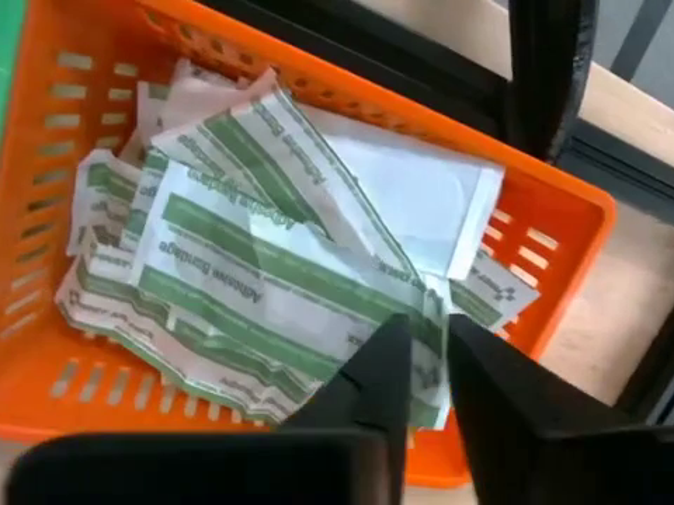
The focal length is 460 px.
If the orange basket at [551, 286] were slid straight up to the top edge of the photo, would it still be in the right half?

yes

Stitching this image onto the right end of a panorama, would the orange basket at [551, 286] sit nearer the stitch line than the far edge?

no

